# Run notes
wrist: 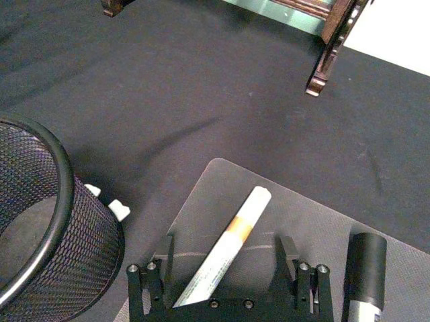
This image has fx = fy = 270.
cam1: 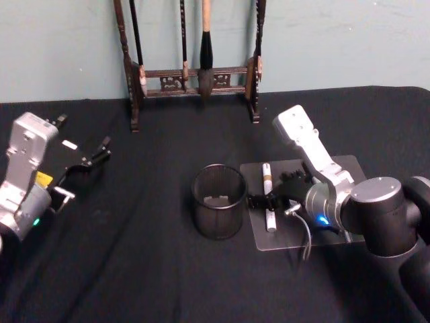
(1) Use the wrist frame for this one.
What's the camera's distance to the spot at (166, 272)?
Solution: 144 mm
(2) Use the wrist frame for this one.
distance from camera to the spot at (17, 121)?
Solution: 115 mm
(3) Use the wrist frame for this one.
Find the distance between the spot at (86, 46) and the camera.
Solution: 284 mm
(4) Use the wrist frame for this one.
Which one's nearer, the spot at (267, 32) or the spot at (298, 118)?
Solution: the spot at (298, 118)
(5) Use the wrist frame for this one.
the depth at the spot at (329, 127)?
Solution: 247 mm
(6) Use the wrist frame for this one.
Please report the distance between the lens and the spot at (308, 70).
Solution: 285 mm
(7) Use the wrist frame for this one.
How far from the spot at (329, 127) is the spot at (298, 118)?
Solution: 29 mm
